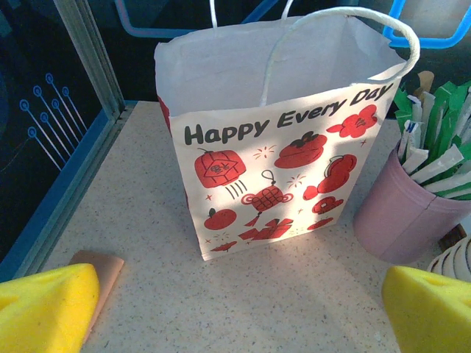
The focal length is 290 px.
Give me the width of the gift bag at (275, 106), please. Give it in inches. 7.8 inches
